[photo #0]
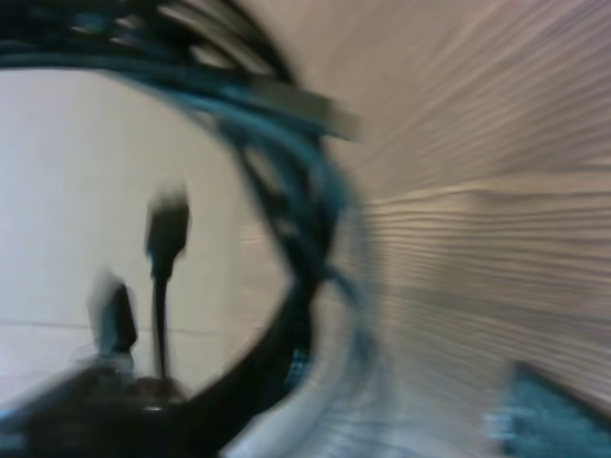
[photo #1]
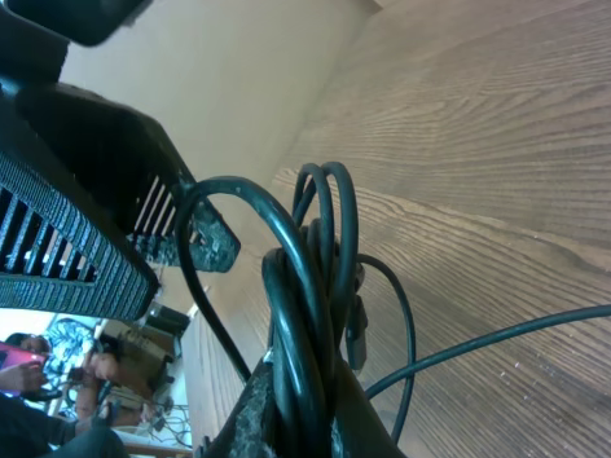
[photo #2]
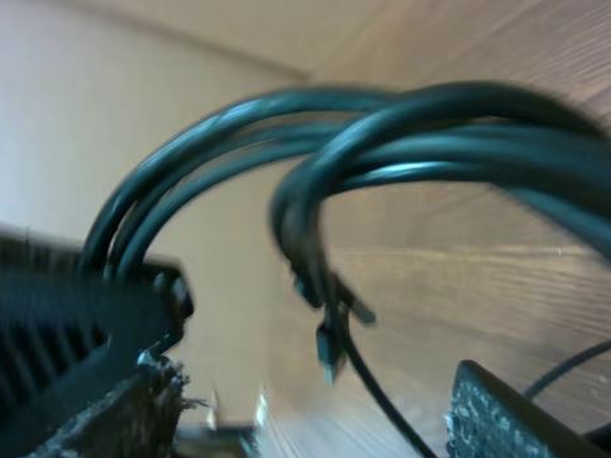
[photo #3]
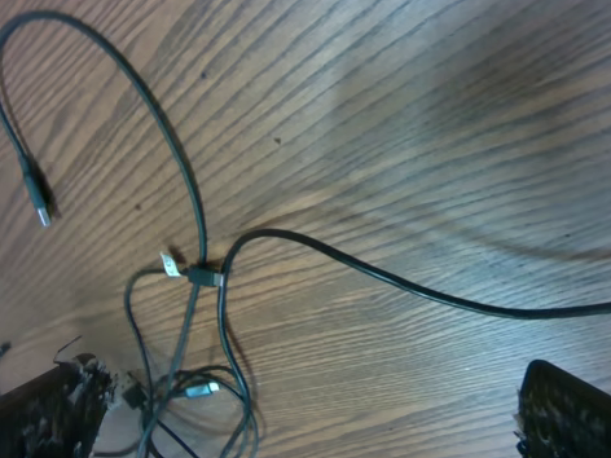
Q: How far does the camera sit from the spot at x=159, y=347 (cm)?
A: 34.8 centimetres.
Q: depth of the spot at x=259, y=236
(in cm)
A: 25.8 centimetres.
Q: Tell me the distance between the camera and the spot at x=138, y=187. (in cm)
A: 27.4 centimetres.
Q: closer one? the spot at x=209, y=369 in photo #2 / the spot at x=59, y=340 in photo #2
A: The spot at x=59, y=340 in photo #2.
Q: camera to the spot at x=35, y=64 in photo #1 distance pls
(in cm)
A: 15.2 centimetres.
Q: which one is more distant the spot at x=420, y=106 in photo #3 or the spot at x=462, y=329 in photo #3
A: The spot at x=462, y=329 in photo #3.
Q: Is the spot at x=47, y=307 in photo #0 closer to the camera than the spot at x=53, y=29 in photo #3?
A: Nope.
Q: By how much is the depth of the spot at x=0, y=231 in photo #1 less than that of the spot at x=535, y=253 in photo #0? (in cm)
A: 9.7 centimetres.
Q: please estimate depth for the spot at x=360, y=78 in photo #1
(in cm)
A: 74.4 centimetres.
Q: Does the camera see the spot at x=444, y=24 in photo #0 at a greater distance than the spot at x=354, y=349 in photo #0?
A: Nope.
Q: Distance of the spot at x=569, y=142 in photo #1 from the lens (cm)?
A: 29.2 centimetres.
